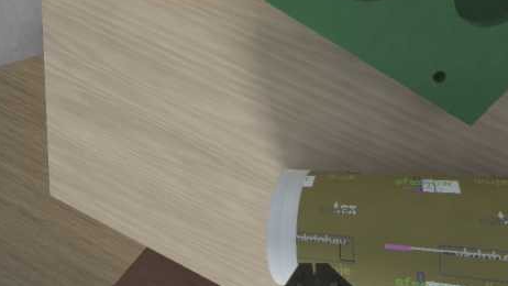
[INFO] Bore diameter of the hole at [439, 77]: 0.2 in
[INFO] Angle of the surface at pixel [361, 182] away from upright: 0°
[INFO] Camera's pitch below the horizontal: 55°
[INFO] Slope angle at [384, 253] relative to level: 25°
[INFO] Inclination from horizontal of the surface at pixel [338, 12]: 0°
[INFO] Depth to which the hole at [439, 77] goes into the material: 0.2 in
